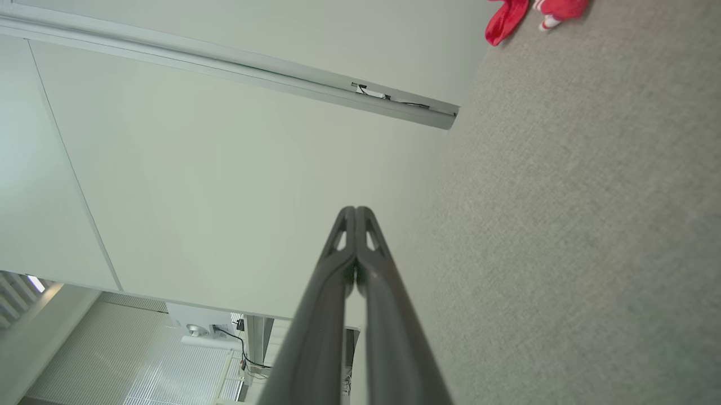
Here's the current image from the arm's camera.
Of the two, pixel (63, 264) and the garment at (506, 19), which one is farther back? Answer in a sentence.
Pixel (63, 264) is the farther one.
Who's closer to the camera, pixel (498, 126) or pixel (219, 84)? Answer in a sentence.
It looks like pixel (498, 126) is nearer.
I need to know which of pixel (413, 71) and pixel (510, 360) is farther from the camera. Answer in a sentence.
My answer is pixel (413, 71).
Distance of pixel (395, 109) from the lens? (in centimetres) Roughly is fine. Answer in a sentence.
Pixel (395, 109) sits about 67 centimetres away.
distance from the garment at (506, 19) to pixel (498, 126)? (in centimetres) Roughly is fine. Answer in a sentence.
My estimate is 11 centimetres.
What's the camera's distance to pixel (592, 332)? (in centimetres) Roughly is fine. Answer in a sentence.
The depth is 14 centimetres.
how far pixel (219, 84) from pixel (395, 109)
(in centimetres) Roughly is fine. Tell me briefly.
Around 42 centimetres, point to point.
